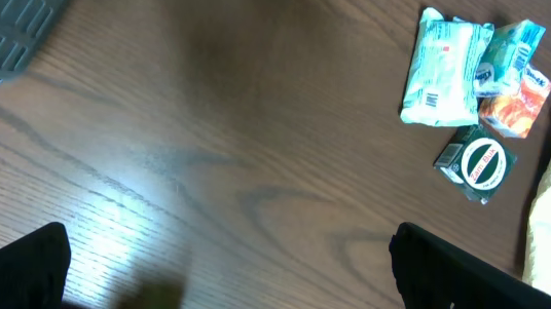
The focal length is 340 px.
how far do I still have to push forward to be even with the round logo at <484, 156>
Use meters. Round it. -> approx. 0.24 m
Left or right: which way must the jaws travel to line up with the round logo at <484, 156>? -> right
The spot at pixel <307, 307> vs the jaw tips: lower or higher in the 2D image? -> lower
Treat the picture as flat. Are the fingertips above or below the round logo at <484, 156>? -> below
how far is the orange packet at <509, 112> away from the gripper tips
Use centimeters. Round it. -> approx. 40 cm
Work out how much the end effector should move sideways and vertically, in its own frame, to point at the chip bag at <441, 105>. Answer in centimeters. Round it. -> 22 cm to the right and 6 cm down
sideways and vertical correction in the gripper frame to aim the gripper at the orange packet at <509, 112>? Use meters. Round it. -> 0.30 m to the right and 0.07 m down
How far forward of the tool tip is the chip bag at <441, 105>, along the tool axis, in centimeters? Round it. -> approx. 25 cm
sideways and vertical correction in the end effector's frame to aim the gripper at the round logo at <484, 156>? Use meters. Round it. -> 0.28 m to the right and 0.12 m down
